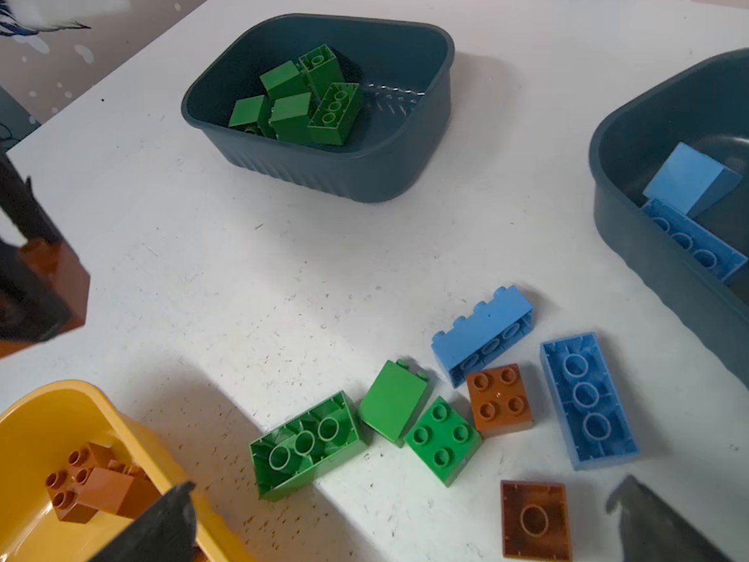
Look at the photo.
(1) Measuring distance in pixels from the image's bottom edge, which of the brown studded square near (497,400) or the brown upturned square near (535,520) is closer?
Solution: the brown upturned square
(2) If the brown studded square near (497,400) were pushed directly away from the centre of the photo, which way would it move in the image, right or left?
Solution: right
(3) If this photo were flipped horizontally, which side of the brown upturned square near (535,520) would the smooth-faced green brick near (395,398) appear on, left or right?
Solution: right
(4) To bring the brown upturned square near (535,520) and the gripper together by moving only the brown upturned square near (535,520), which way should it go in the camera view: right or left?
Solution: left
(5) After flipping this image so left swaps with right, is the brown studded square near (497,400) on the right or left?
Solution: left
